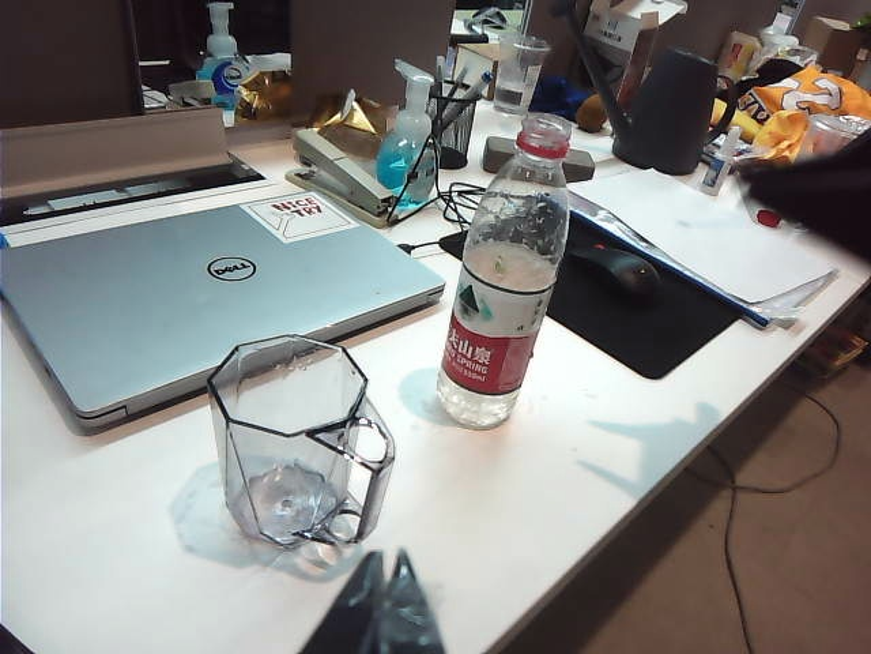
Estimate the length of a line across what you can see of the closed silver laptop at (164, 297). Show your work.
Real size ≈ 31.6 cm
Opposite edges: (33, 348), (359, 224)
Apparent size = √((359 − 33)² + (348 − 224)²) = 349 px
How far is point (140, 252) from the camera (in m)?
0.545
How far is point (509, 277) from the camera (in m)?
0.386
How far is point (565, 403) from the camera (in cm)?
50.8
